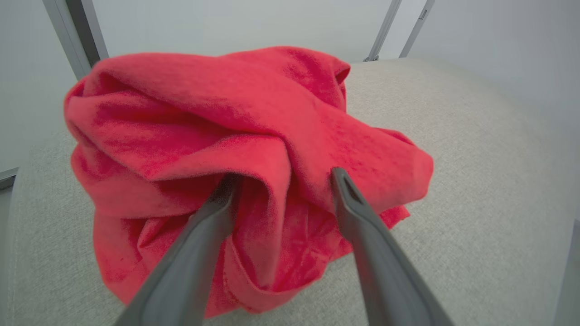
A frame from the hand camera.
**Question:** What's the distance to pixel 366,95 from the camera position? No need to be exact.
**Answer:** 40 cm.

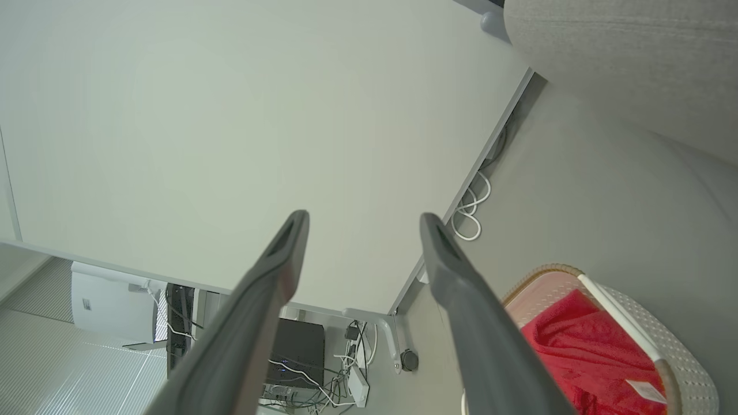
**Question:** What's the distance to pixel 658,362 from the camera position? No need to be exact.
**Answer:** 25 cm.

